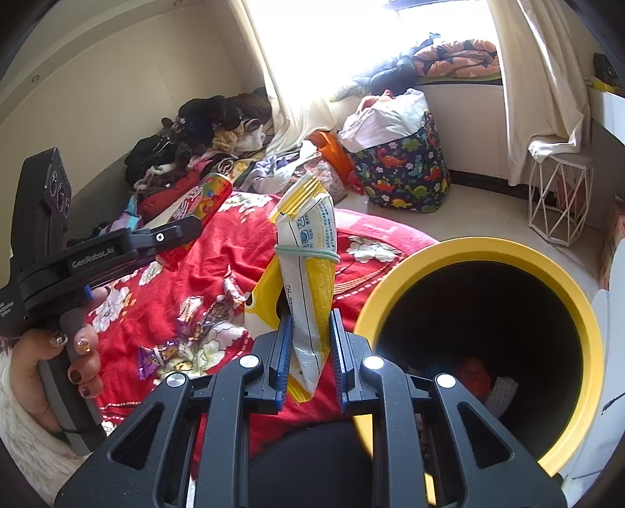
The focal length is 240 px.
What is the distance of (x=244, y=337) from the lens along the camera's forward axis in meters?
0.268

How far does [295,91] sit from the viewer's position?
1455mm

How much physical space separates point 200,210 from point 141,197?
5.266ft

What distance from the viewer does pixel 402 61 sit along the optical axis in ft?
3.053

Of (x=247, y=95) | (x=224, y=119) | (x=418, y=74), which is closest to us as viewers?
(x=418, y=74)

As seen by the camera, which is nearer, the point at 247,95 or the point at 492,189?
the point at 492,189

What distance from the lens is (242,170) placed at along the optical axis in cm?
165.3

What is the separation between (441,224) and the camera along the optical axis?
106.6 cm

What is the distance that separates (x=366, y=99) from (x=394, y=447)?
130.2 cm

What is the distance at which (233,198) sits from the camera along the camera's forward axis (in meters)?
0.771

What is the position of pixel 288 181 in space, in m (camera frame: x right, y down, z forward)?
(-0.135, -0.447, 1.363)

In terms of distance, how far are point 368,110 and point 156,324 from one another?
3.777ft

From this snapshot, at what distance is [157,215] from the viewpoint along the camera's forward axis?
1325 mm

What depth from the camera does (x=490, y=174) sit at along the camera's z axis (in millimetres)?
1029

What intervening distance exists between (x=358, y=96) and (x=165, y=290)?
5.319ft

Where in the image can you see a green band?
(306, 251)

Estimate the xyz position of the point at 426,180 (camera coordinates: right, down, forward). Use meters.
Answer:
(0.571, -0.377, 1.042)

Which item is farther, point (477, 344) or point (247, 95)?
point (247, 95)
